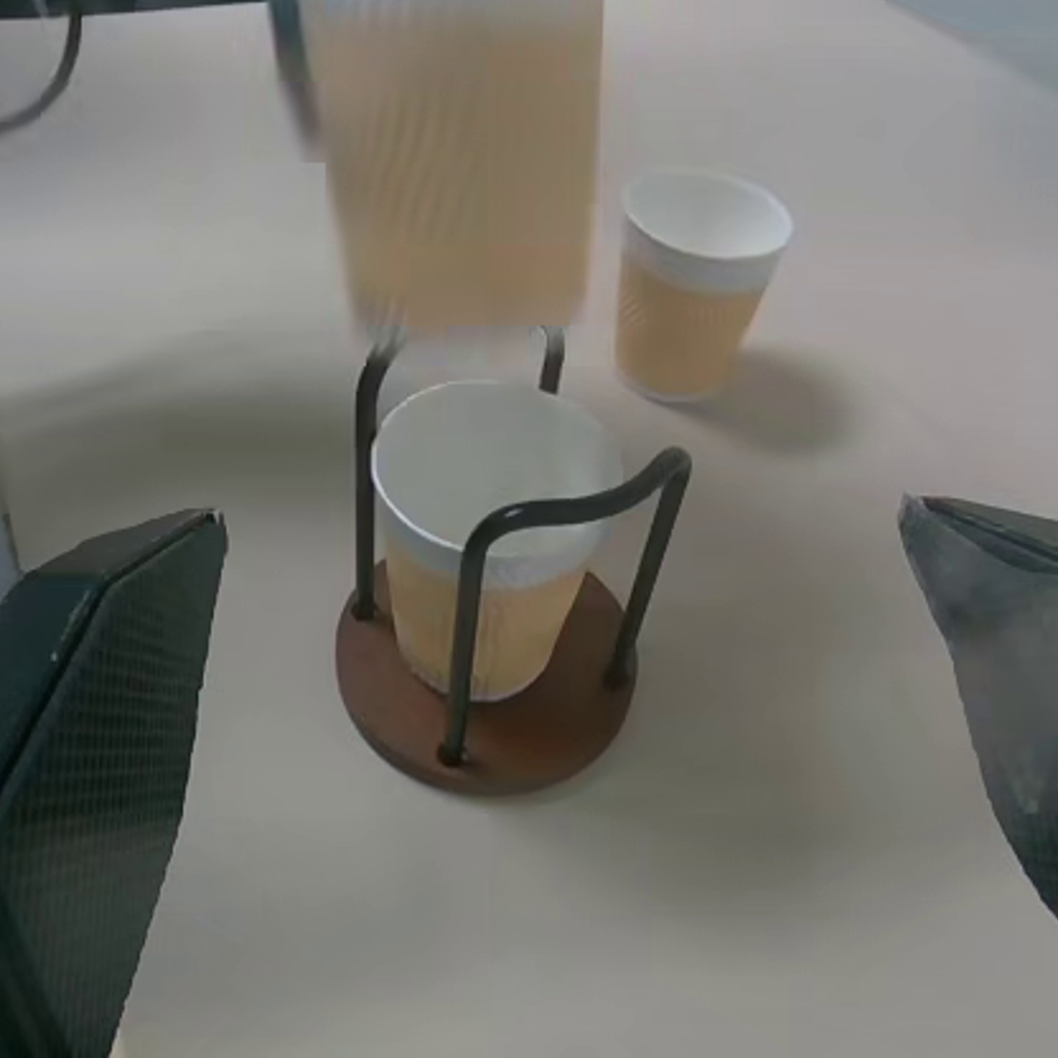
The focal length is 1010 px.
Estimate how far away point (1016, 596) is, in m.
0.082
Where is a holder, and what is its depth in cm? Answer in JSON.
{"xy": [553, 728], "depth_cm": 32.2}
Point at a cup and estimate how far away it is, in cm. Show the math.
Position in the image: (705, 232)
Opposite edges: (697, 397), (710, 171)
Size in pixels = √((710 − 697)² + (397 − 171)²) = 226 px
Physical size ≈ 9.8 cm
Distance from the camera = focal length × physical size / size in pixels = 1010 × 9.8 / 226 = 43.8 cm
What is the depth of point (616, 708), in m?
0.329
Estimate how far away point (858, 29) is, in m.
0.837
